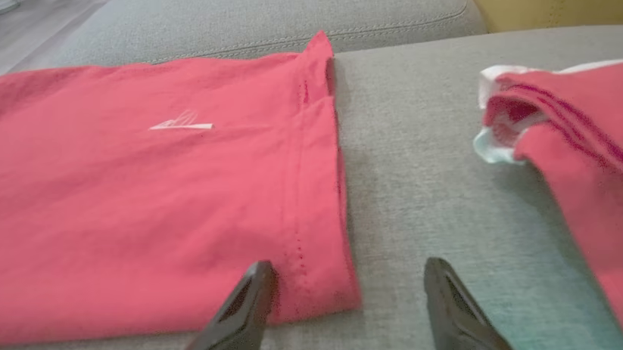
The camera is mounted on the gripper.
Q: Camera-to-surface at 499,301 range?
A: 9.5 centimeters
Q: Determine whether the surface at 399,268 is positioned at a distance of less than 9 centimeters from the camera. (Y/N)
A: N
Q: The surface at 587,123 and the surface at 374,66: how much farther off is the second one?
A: 15.2 centimeters
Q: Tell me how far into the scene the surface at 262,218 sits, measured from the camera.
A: 12.2 centimeters
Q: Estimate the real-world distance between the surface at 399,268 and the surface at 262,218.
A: 4.7 centimeters
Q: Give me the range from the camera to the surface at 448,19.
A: 41.9 centimeters
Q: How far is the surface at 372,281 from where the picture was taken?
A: 10.6 centimeters
